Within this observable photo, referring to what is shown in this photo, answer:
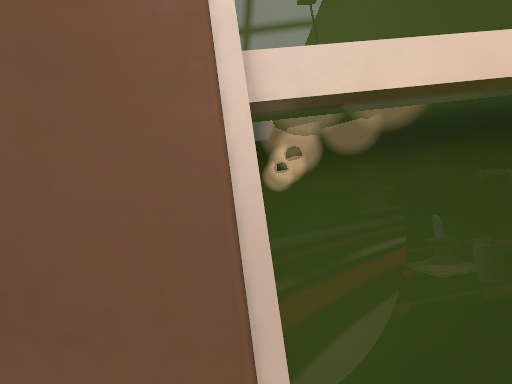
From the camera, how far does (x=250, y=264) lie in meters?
0.247

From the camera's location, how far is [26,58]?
25.1cm

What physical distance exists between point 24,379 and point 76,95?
10.29 inches

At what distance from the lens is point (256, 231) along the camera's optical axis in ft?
0.826

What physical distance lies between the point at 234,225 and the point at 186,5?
0.808ft

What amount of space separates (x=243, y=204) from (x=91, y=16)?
25.7 centimetres

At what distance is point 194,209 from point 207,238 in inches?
1.22

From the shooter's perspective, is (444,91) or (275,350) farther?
(444,91)

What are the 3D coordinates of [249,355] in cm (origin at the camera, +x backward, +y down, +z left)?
(-22.7, 15.1, 0.6)

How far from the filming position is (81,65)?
0.833 feet

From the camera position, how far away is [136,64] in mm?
258

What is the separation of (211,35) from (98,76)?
127 mm

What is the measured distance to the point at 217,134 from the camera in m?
0.254

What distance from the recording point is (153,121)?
25.1cm

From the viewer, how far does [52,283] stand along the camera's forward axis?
22.3 cm

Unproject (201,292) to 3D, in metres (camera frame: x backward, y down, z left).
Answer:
(-0.230, 0.094, 0.051)

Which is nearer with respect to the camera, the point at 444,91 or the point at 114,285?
the point at 114,285

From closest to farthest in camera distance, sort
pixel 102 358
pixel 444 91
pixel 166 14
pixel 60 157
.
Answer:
pixel 102 358 < pixel 60 157 < pixel 166 14 < pixel 444 91

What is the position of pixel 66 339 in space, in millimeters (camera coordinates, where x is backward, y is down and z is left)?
(-217, 130, 167)

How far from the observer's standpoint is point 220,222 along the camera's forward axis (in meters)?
0.241

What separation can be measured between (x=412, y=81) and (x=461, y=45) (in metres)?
0.093

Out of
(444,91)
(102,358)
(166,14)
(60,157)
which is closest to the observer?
(102,358)

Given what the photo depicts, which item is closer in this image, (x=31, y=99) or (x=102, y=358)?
(x=102, y=358)
